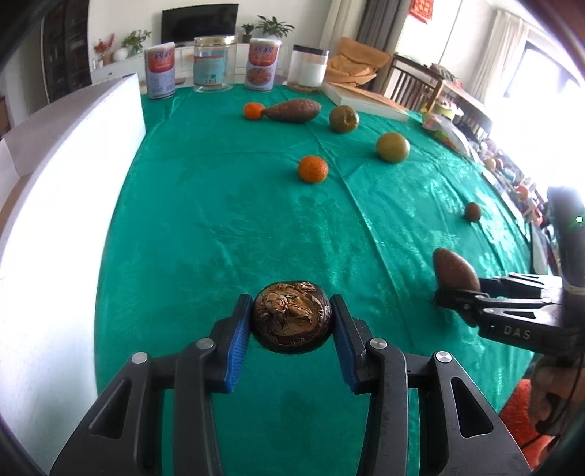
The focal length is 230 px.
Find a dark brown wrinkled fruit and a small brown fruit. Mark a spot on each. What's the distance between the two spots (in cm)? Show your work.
Dark brown wrinkled fruit: at (291, 319), depth ≈ 9.7 cm
Small brown fruit: at (472, 210), depth ≈ 26.4 cm
Offset across the image ≈ 29.4 cm
Depth offset = 26.4 − 9.7 = 16.7 cm
Distance = √(offset across the image² + depth offset²) = √(29.4² + 16.7²) = 33.8 cm
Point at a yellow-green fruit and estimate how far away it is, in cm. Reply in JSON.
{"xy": [393, 147], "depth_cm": 28.5}
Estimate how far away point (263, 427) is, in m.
0.107
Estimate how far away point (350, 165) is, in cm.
28.1
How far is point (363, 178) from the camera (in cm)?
27.0
